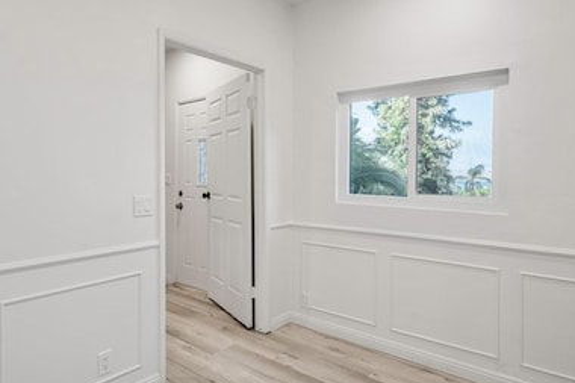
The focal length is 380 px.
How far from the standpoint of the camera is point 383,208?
2.93m

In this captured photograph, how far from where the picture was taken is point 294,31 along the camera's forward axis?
3.36 m

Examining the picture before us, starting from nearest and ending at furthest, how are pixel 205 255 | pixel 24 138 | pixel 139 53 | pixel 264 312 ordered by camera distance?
pixel 24 138 → pixel 139 53 → pixel 264 312 → pixel 205 255

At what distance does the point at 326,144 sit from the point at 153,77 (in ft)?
4.94

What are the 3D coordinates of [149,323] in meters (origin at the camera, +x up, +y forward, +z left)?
(-0.79, 2.29, 0.84)

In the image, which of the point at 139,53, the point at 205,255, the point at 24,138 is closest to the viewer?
the point at 24,138

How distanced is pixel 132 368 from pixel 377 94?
8.24ft

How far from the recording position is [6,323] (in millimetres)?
1695

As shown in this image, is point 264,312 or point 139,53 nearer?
point 139,53

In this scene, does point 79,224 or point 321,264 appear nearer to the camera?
point 79,224

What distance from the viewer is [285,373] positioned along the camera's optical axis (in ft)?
8.48

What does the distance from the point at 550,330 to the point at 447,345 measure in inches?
23.9

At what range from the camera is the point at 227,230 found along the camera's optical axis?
3.58m

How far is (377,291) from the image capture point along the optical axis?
2962 mm

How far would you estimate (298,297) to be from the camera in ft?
11.2

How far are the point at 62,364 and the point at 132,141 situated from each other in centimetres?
121

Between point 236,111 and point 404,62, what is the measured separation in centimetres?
143

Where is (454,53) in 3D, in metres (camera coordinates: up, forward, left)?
(0.92, 2.57, -1.09)

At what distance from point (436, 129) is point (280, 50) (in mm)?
1427

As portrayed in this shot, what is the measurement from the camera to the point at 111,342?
83.0 inches

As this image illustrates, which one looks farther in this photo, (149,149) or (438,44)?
(438,44)

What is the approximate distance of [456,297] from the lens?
2633 millimetres

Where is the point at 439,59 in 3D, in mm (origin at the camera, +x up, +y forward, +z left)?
(898, 2623, -1016)
